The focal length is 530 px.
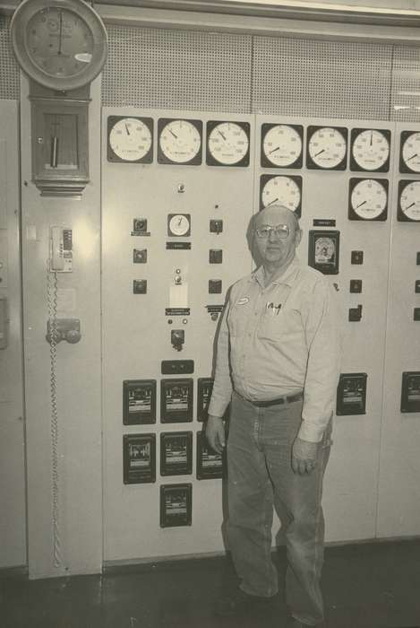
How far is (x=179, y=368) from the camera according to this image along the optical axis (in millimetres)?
3051

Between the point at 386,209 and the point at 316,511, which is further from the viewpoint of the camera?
the point at 386,209

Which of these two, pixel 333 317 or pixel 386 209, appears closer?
pixel 333 317

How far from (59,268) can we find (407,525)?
2.68 metres

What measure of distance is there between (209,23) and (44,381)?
224cm

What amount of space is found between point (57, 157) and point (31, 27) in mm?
651

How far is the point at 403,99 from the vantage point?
11.1ft

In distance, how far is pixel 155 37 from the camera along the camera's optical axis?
3.07 meters

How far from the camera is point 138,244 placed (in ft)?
9.66

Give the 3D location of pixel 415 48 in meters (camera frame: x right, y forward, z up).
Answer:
(1.31, 3.34, 1.68)

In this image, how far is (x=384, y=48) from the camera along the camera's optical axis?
10.8 ft

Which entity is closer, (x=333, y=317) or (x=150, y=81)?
(x=333, y=317)

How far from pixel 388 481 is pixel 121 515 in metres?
1.67

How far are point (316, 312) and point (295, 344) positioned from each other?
18 cm

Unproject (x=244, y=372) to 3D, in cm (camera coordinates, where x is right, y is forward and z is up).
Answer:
(17, 253, -28)

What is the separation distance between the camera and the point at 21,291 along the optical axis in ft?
9.45

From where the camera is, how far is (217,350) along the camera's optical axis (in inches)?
115

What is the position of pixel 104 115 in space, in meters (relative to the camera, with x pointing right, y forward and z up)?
(-0.57, 2.86, 1.08)

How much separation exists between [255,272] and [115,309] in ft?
2.77

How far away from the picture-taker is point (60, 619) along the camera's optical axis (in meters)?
2.63

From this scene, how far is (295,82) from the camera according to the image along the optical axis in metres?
3.25
